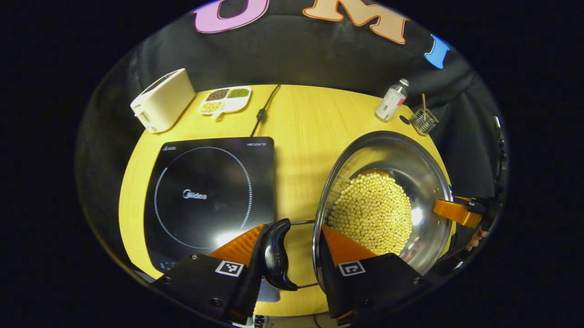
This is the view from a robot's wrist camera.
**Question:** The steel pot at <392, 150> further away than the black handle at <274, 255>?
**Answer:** Yes.

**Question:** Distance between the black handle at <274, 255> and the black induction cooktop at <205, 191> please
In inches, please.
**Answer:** 6.3

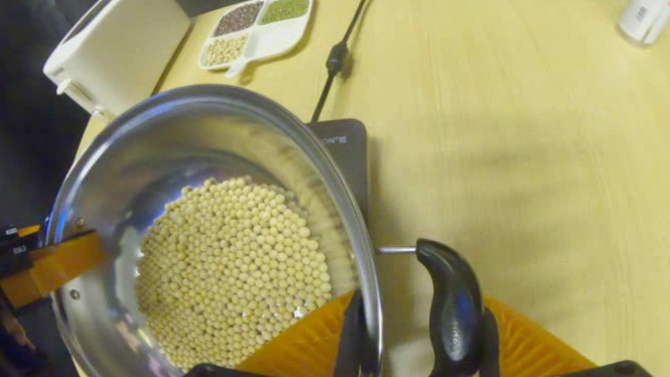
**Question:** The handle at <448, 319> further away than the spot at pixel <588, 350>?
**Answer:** No.

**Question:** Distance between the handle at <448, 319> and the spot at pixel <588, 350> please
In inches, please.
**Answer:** 7.5

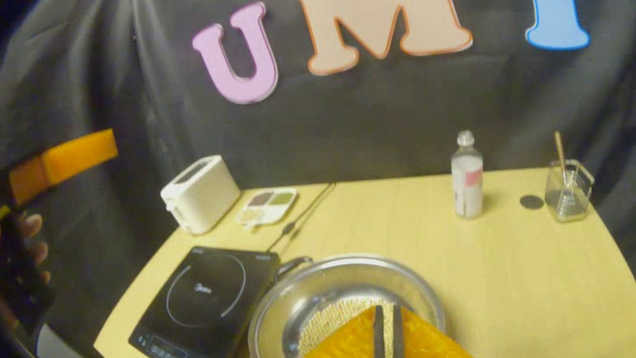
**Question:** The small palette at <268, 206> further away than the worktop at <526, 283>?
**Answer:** Yes.

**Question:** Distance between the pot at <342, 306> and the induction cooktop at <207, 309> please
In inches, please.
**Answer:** 9.5

